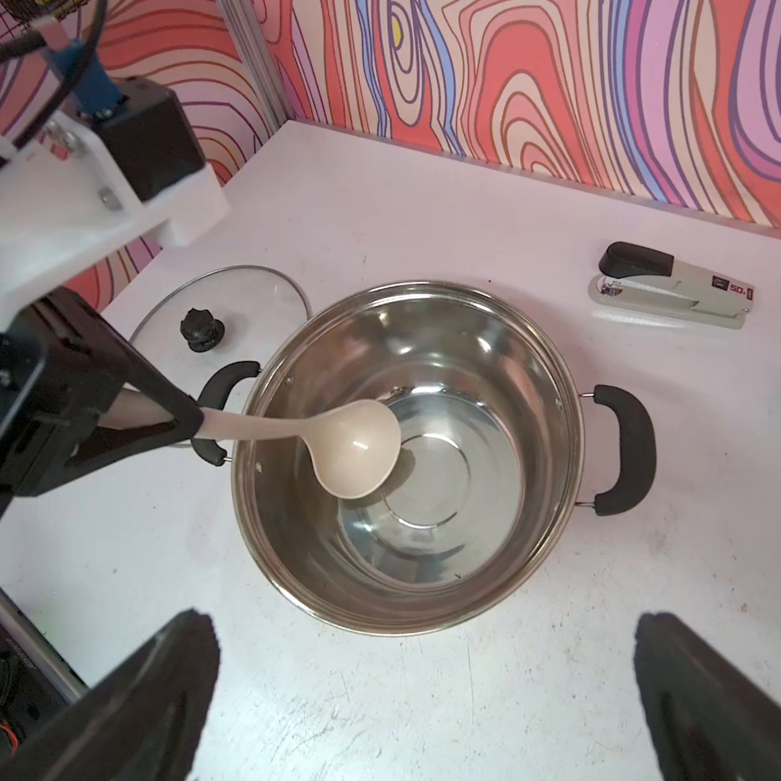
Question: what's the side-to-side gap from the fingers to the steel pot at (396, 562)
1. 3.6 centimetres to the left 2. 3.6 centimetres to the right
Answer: 1.

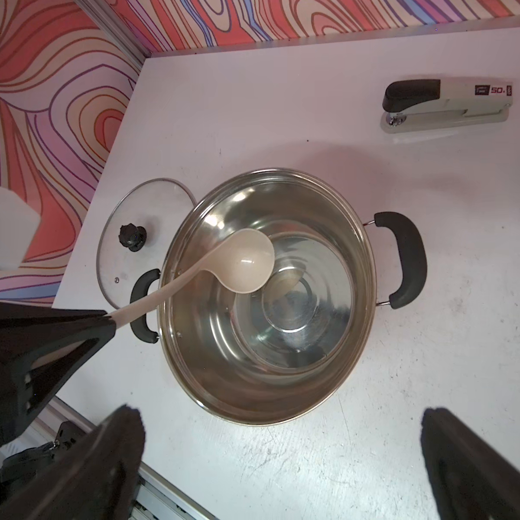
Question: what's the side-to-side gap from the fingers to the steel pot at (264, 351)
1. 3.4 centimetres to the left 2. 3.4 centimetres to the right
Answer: 1.

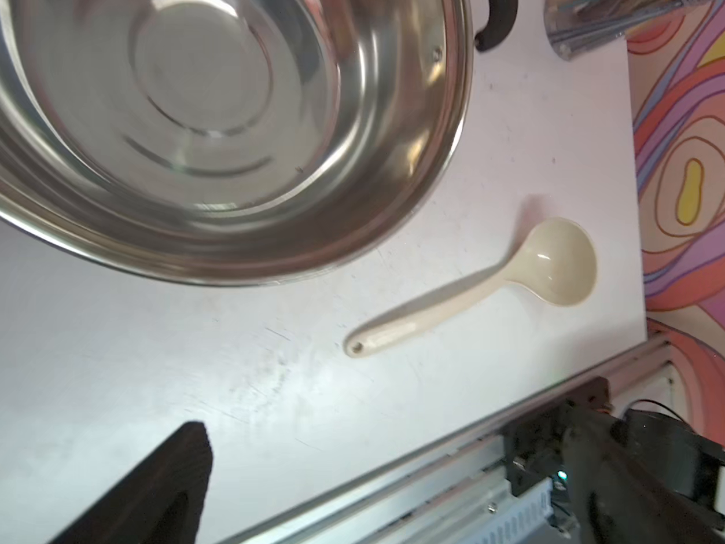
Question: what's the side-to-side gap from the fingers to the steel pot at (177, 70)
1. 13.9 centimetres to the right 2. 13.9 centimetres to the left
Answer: 2.

